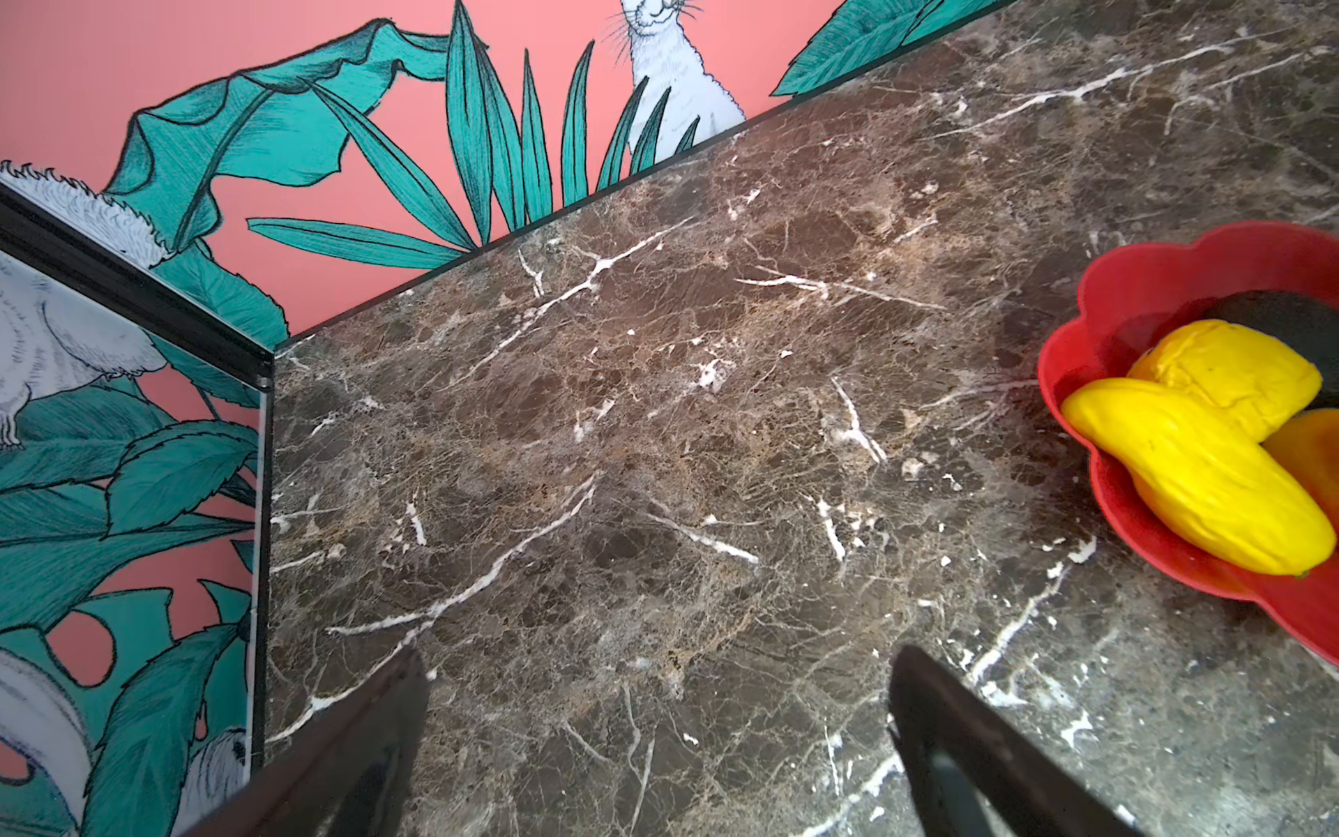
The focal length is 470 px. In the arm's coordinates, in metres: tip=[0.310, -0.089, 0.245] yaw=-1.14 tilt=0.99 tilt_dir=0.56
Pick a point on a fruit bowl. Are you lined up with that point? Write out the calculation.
Fruit bowl: pixel (1151, 286)
Where the gripper would land if lowered straight down: (731, 684)
Gap right in the image ≈ 0.284 m
Gap up in the image ≈ 0.205 m
Image right, in the arm's axes = (cos(yaw), sin(yaw)) = (cos(-1.14), sin(-1.14)) = (0.418, -0.909)
Image up, in the arm's axes = (-sin(yaw), cos(yaw)) = (0.909, 0.418)
Move = gap right · image right + gap up · image up = 0.284 · (0.418, -0.909) + 0.205 · (0.909, 0.418) = (0.305, -0.172) m
Target = tip + move = (0.310, -0.089) + (0.305, -0.172) = (0.615, -0.261) m
Length of the move = √(0.305² + (-0.172)²) = 0.350 m
Lined up (within 0.02 m)? 0.350 ≥ 0.02, so no
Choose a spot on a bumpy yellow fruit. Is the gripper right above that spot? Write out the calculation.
Bumpy yellow fruit: pixel (1215, 489)
Where the gripper would land if lowered straight down: (731, 684)
Gap right in the image ≈ 0.241 m
Gap up in the image ≈ 0.075 m
Image right, in the arm's axes = (cos(yaw), sin(yaw)) = (cos(-1.14), sin(-1.14)) = (0.418, -0.909)
Image up, in the arm's axes = (-sin(yaw), cos(yaw)) = (0.909, 0.418)
Move = gap right · image right + gap up · image up = 0.241 · (0.418, -0.909) + 0.075 · (0.909, 0.418) = (0.169, -0.188) m
Target = tip + move = (0.310, -0.089) + (0.169, -0.188) = (0.479, -0.277) m
Length of the move = √(0.169² + (-0.188)²) = 0.253 m
Lined up (within 0.02 m)? 0.253 ≥ 0.02, so no
